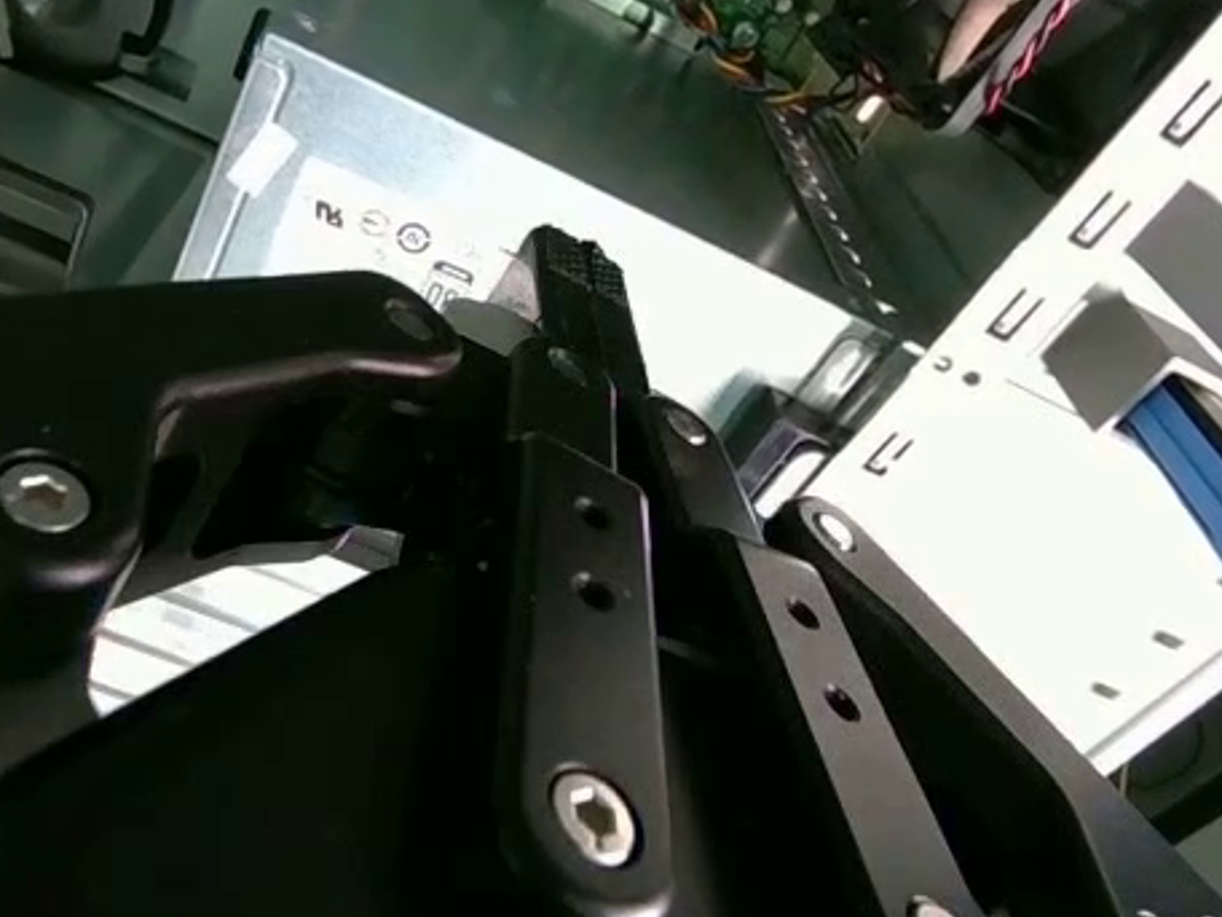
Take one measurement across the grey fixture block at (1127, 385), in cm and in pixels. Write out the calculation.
True size ≈ 4.3 cm
Edges: (1089, 424), (1180, 333)
Size in pixels = √((1180 − 1089)² + (424 − 333)²) = 129 px
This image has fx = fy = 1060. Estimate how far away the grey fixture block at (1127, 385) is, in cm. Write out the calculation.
Depth = focal length × true size ÷ size in pixels = 1060 × 4.3 ÷ 129 = 35.3 cm
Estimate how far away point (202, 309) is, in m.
0.099
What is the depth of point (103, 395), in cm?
8.3
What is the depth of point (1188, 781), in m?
1.778
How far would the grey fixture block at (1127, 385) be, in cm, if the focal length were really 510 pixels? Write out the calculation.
Depth = focal length × true size ÷ size in pixels = 510 × 4.3 ÷ 129 = 17.0 cm
